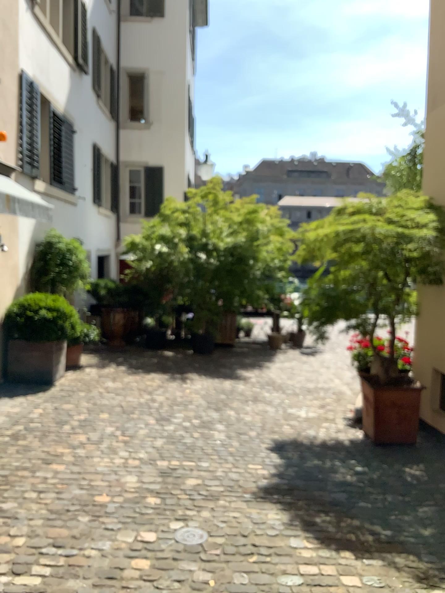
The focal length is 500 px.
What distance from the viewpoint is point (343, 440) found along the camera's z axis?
4.76 metres

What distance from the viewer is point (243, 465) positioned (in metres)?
3.96

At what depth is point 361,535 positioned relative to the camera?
291cm

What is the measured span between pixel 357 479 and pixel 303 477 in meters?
0.40

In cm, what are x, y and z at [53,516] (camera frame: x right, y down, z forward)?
(-100, 130, 294)

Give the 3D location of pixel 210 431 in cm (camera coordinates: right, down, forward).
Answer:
(-12, 134, 494)

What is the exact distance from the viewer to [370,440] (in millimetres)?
4758

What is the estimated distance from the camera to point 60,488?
333 centimetres

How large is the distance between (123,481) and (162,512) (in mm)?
554

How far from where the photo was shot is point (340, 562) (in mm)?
2596

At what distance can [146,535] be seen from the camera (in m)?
2.76

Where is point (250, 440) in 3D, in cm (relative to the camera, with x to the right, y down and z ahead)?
(25, 136, 467)

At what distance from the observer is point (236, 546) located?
2.69 meters

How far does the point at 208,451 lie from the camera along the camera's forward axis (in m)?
4.27
